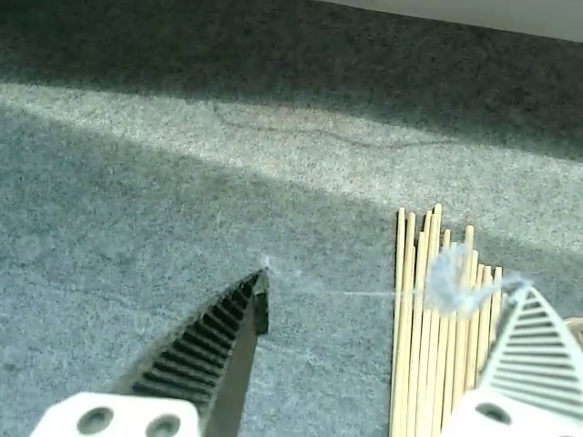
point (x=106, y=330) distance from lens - 300 millimeters
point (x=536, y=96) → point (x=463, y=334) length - 195 millimeters
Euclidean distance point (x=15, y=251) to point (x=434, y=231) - 319 millimeters
